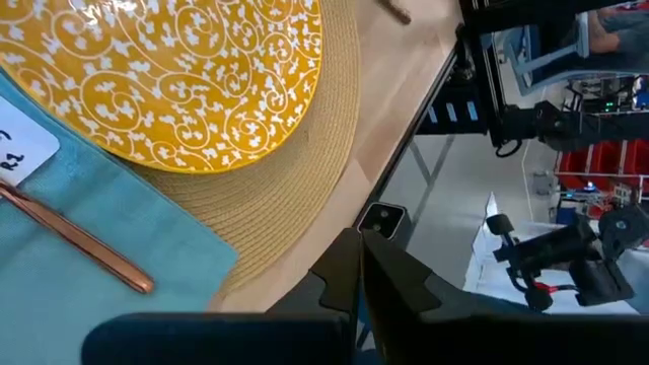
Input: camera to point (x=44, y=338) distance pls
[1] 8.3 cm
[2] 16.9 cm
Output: [2] 16.9 cm
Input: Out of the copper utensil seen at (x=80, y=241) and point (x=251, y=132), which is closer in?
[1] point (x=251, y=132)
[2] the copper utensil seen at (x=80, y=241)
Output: [2] the copper utensil seen at (x=80, y=241)
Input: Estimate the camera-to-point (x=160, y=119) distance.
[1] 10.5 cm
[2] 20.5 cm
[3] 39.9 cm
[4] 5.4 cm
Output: [2] 20.5 cm
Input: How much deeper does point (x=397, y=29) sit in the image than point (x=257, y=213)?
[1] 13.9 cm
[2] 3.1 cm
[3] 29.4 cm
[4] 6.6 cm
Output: [1] 13.9 cm
